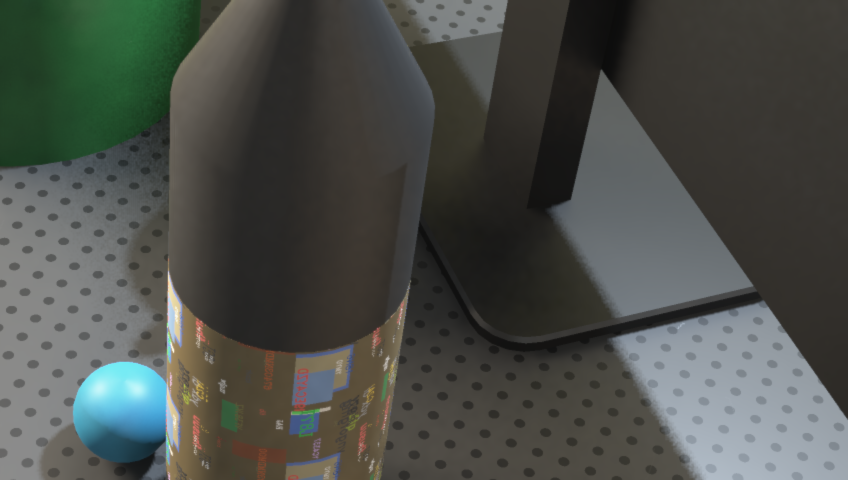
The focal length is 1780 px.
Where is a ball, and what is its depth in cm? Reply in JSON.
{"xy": [121, 412], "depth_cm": 73.8}
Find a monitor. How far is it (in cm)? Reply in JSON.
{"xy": [620, 204], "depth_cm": 90.3}
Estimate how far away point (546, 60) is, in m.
0.837
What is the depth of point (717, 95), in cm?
74.9
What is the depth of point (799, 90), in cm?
69.0
